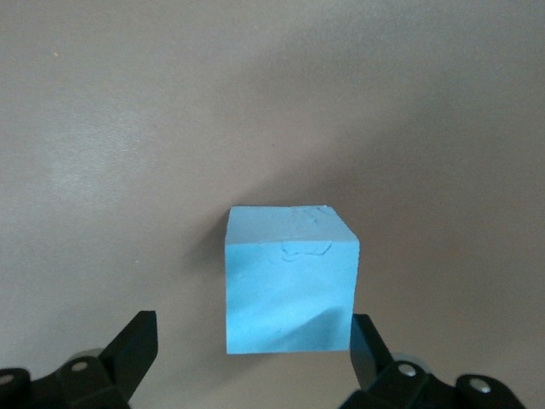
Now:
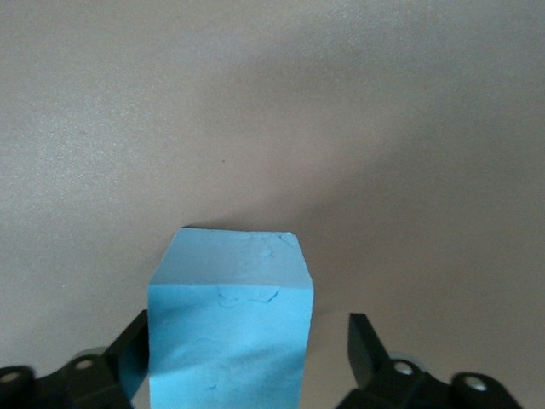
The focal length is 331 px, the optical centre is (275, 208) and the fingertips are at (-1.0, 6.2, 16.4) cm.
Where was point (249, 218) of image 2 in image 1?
[285, 199]
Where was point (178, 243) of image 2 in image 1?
[235, 217]
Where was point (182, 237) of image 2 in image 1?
[237, 212]
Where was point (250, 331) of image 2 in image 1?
[308, 280]
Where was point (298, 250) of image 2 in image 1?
[337, 216]
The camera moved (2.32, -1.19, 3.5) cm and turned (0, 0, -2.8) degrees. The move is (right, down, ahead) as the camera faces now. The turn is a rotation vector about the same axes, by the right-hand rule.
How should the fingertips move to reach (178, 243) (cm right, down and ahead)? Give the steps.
In image 1: (235, 217)
Lens distortion: small
Without the rotation = (235, 217) rotated by (0, 0, 2.8) degrees = (235, 215)
Parallax in x = 235 - 178 = 57 px
Pixels from centre = 235 - 275 = -40 px
Depth = (focal length * move right - pixels from centre * move ahead) / parallax = (331 * 2.32 - (-40) * 3.5) / 57 = (767.92 - (-140)) / 57 = 907.92 / 57 = 15.9 cm
Right of the camera = (x - centre x) * depth / focal length = (178 - 275) * 15.9 / 331 = -4.7 cm
Down from the camera = (y - centre y) * depth / focal length = (243 - 208) * 15.9 / 331 = 1.7 cm
Offset = (right, down, depth) - fingertips = (-4.7, 1.7, 15.9) - (-1.0, 6.2, 16.4) = (-3.7, -4.5, -0.5) cm
Is that point where the fingertips would close? no
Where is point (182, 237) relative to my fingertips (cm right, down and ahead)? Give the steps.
In image 1: (237, 212)
Lens distortion: small
Without the rotation = (237, 212) rotated by (0, 0, 2.8) degrees = (237, 210)
Parallax in x = 237 - 182 = 55 px
Pixels from centre = 237 - 275 = -38 px
Depth = (focal length * move right - pixels from centre * move ahead) / parallax = (331 * 2.32 - (-38) * 3.5) / 55 = (767.92 - (-133)) / 55 = 900.92 / 55 = 16.4 cm
Right of the camera = (x - centre x) * depth / focal length = (182 - 275) * 16.4 / 331 = -4.6 cm
Down from the camera = (y - centre y) * depth / focal length = (237 - 208) * 16.4 / 331 = 1.4 cm
Offset = (right, down, depth) - fingertips = (-4.6, 1.4, 16.4) - (-1.0, 6.2, 16.4) = (-3.6, -4.8, 0.0) cm
Is that point where the fingertips would close? no
